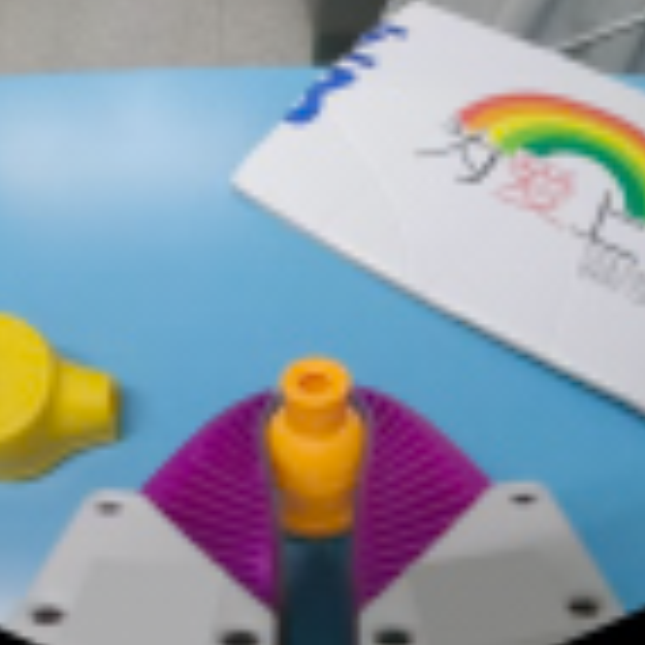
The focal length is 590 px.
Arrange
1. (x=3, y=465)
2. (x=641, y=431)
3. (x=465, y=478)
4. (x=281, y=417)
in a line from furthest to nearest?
(x=641, y=431) > (x=3, y=465) > (x=281, y=417) > (x=465, y=478)

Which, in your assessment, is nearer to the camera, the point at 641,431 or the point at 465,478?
the point at 465,478

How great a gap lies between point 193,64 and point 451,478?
71.00 inches

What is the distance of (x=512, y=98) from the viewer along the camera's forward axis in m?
0.325

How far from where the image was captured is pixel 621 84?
341 mm

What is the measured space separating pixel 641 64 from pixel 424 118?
0.475 meters

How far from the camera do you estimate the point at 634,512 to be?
0.210 meters

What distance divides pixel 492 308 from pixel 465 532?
0.537 feet

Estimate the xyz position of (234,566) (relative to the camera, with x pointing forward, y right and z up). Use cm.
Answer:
(9.4, -1.4, -4.3)

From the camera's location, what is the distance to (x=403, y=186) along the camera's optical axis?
282mm

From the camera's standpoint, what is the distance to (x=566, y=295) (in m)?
0.250

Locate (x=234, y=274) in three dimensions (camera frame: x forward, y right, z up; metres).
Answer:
(0.254, -0.038, 0.020)

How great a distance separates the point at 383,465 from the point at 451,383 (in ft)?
0.390

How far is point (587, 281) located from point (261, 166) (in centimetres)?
16.6

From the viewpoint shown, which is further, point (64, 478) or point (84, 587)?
point (64, 478)

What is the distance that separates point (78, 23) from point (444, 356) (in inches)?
80.39

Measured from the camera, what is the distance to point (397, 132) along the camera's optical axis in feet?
0.992

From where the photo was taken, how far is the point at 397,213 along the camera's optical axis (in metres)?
0.274

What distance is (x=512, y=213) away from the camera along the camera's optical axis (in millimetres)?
275

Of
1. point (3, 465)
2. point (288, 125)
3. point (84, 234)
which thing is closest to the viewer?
point (3, 465)

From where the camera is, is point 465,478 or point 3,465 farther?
point 3,465

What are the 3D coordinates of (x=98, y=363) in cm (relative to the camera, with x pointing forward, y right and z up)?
(22.4, -8.7, -2.0)

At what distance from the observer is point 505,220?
0.273 m
